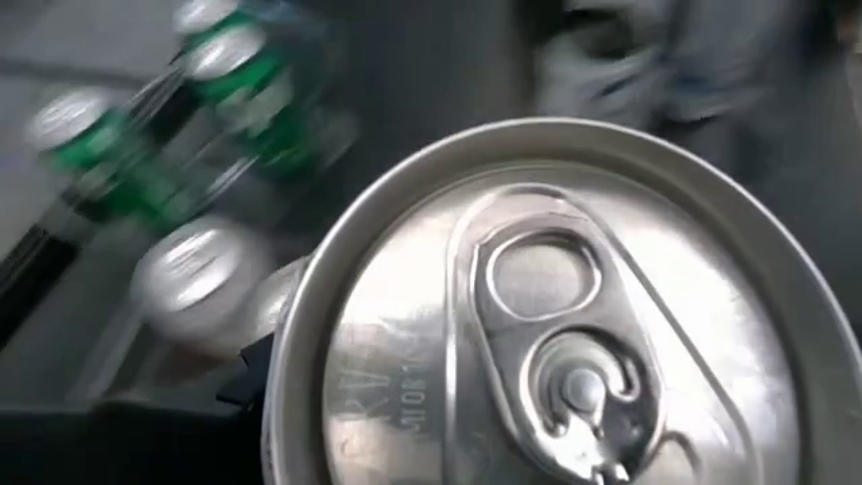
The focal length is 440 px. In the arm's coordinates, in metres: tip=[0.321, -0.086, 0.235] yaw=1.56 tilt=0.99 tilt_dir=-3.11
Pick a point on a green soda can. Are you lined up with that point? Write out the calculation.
Green soda can: at (82, 134)
Spot straight below the gripper: (475, 477)
Gap right in the picture: about -0.290 m
Gap up in the picture: about 0.220 m
Picture right, in the arm's axes = (cos(yaw), sin(yaw)) = (cos(1.56), sin(1.56)) = (0.011, 1.000)
Picture up, in the arm's axes = (-sin(yaw), cos(yaw)) = (-1.000, 0.011)
Move = gap right * picture right + gap up * picture up = -0.290 * (0.011, 1.000) + 0.220 * (-1.000, 0.011) = (-0.223, -0.288) m
Goal = tip + move = (0.321, -0.086) + (-0.223, -0.288) = (0.098, -0.374) m
Length of the move = sqrt((-0.223)^2 + (-0.288)^2) = 0.364 m
Lined up (within 0.02 m)? 0.364 >= 0.02, so no
